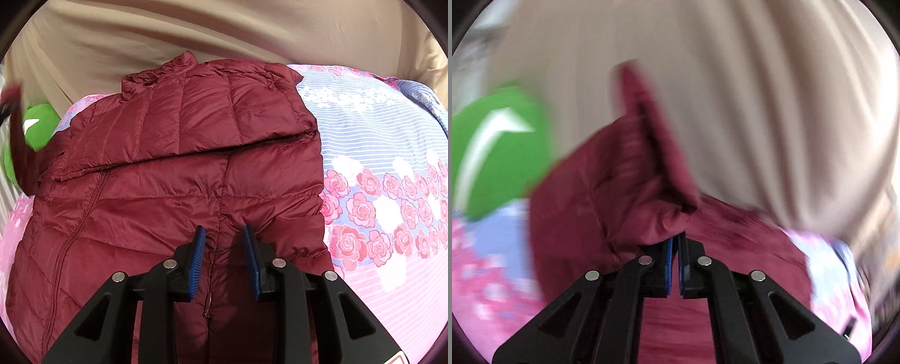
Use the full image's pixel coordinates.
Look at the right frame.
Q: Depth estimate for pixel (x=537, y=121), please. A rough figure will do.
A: Approximately 29cm.
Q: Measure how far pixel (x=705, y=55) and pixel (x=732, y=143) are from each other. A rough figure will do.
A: approx 19cm
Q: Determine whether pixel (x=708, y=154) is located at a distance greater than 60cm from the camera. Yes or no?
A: no
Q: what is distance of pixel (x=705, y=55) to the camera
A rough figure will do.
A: Approximately 25cm.
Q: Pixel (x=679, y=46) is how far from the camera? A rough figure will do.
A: Its depth is about 25cm.
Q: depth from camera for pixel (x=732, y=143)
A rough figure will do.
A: 34cm, roughly.
